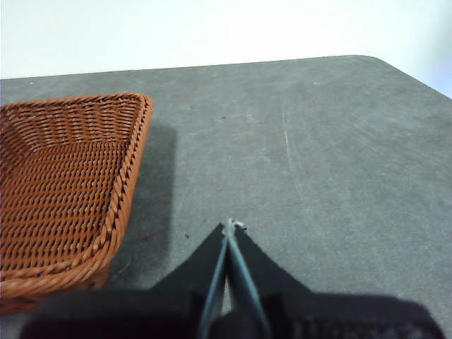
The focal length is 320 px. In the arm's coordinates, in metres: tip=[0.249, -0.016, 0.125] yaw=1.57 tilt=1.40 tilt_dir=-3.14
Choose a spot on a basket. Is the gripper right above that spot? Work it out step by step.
Basket: at (131, 183)
Spot straight below the gripper: below the image
Gap right in the image ≈ -0.080 m
Gap up in the image ≈ 0.108 m
Image right, in the arm's axes = (cos(yaw), sin(yaw)) = (cos(1.57), sin(1.57)) = (0.001, 1.000)
Image up, in the arm's axes = (-sin(yaw), cos(yaw)) = (-1.000, 0.001)
Move = gap right × image right + gap up × image up = -0.080 × (0.001, 1.000) + 0.108 × (-1.000, 0.001) = (-0.108, -0.080) m
New position = tip + move = (0.249, -0.016) + (-0.108, -0.080) = (0.141, -0.096) m
Distance to move = √((-0.108)² + (-0.080)²) = 0.134 m
Lined up (within 0.02 m)? 0.134 ≥ 0.02, so no
